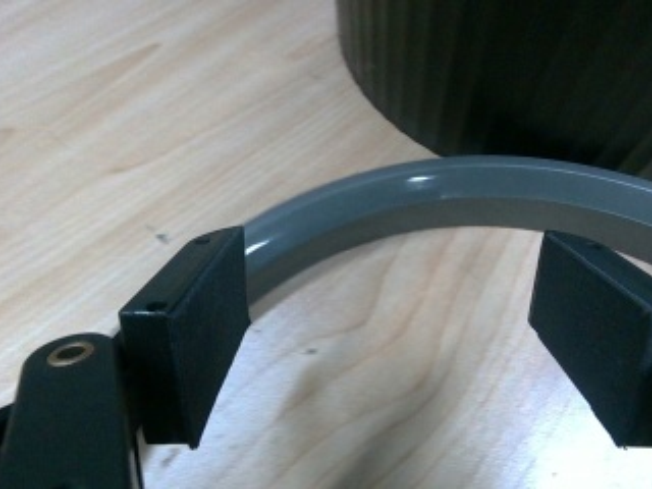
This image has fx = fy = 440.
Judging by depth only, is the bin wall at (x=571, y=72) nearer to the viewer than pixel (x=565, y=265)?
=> No.
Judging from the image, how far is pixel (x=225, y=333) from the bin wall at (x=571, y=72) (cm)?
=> Straight line: 11.0 cm.
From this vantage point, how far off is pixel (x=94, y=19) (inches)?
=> 8.8 in.
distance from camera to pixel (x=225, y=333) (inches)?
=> The depth is 3.4 in.
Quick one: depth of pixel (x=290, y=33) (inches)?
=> Depth: 8.3 in.
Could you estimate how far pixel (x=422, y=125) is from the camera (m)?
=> Pixel (x=422, y=125) sits about 0.161 m away.
